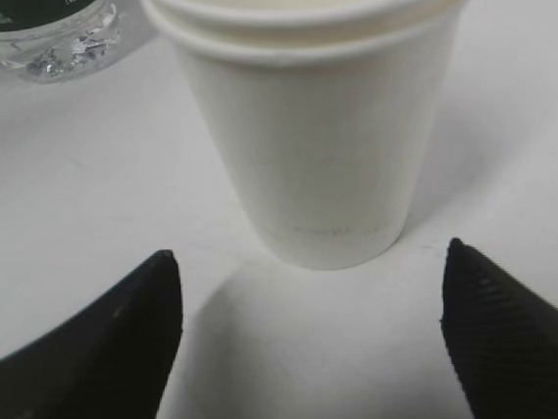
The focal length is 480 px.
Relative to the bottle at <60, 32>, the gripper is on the right.
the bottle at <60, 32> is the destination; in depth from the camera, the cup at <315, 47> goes farther
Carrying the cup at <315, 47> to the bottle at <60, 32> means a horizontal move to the left in the frame.
